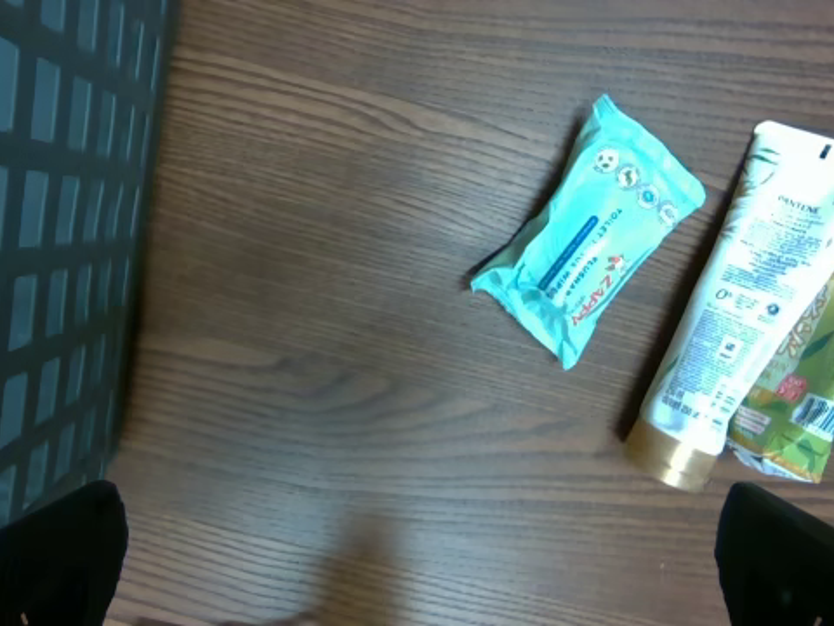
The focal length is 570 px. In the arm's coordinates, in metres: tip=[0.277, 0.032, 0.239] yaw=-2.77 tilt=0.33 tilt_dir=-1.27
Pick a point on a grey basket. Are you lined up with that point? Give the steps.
Grey basket: pixel (11, 86)
Going straight down, the gripper lands at: (401, 318)
Gap right in the image ≈ -0.122 m
Gap up in the image ≈ 0.092 m
Image right, in the arm's axes = (cos(yaw), sin(yaw)) = (cos(-2.77), sin(-2.77)) = (-0.932, -0.363)
Image up, in the arm's axes = (-sin(yaw), cos(yaw)) = (0.363, -0.932)
Move = gap right × image right + gap up × image up = -0.122 × (-0.932, -0.363) + 0.092 × (0.363, -0.932) = (0.147, -0.041) m
New position = tip + move = (0.277, 0.032) + (0.147, -0.041) = (0.424, -0.009) m
Length of the move = √(0.147² + (-0.041)²) = 0.153 m
Lined up (within 0.02 m)? 0.153 ≥ 0.02, so no
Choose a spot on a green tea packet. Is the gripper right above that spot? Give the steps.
Green tea packet: pixel (786, 419)
Going straight down, the gripper lands at: (401, 318)
Gap right in the image ≈ 0.210 m
Gap up in the image ≈ -0.046 m
Image right, in the arm's axes = (cos(yaw), sin(yaw)) = (cos(-2.77), sin(-2.77)) = (-0.932, -0.363)
Image up, in the arm's axes = (-sin(yaw), cos(yaw)) = (0.363, -0.932)
Move = gap right × image right + gap up × image up = 0.210 × (-0.932, -0.363) + (-0.046) × (0.363, -0.932) = (-0.212, -0.033) m
New position = tip + move = (0.277, 0.032) + (-0.212, -0.033) = (0.065, -0.001) m
Length of the move = √((-0.212)² + (-0.033)²) = 0.215 m
Lined up (within 0.02 m)? 0.215 ≥ 0.02, so no
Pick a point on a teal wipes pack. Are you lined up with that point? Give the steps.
Teal wipes pack: pixel (628, 193)
Going straight down, the gripper lands at: (401, 318)
Gap right in the image ≈ 0.122 m
Gap up in the image ≈ 0.074 m
Image right, in the arm's axes = (cos(yaw), sin(yaw)) = (cos(-2.77), sin(-2.77)) = (-0.932, -0.363)
Image up, in the arm's axes = (-sin(yaw), cos(yaw)) = (0.363, -0.932)
Move = gap right × image right + gap up × image up = 0.122 × (-0.932, -0.363) + 0.074 × (0.363, -0.932) = (-0.087, -0.113) m
New position = tip + move = (0.277, 0.032) + (-0.087, -0.113) = (0.190, -0.081) m
Length of the move = √((-0.087)² + (-0.113)²) = 0.143 m
Lined up (within 0.02 m)? 0.143 ≥ 0.02, so no
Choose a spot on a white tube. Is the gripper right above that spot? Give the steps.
White tube: pixel (817, 183)
Going straight down, the gripper lands at: (401, 318)
Gap right in the image ≈ 0.229 m
Gap up in the image ≈ 0.081 m
Image right, in the arm's axes = (cos(yaw), sin(yaw)) = (cos(-2.77), sin(-2.77)) = (-0.932, -0.363)
Image up, in the arm's axes = (-sin(yaw), cos(yaw)) = (0.363, -0.932)
Move = gap right × image right + gap up × image up = 0.229 × (-0.932, -0.363) + 0.081 × (0.363, -0.932) = (-0.184, -0.159) m
New position = tip + move = (0.277, 0.032) + (-0.184, -0.159) = (0.093, -0.127) m
Length of the move = √((-0.184)² + (-0.159)²) = 0.243 m
Lined up (within 0.02 m)? 0.243 ≥ 0.02, so no
